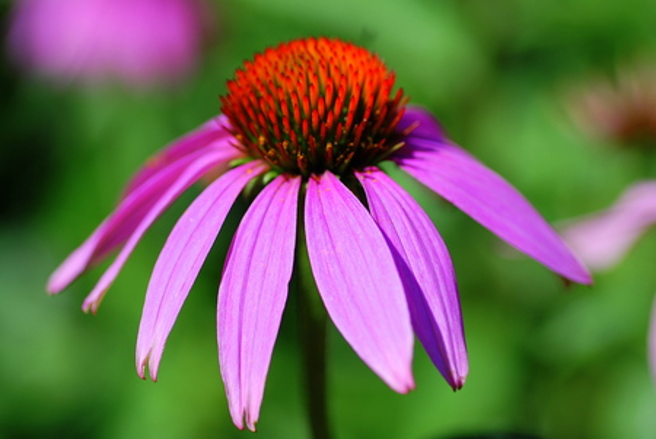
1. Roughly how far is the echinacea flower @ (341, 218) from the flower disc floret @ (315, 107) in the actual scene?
approximately 3.5cm
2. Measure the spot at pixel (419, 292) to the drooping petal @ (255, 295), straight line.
approximately 2.6cm
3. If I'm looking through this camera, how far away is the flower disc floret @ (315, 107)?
approximately 26.9cm
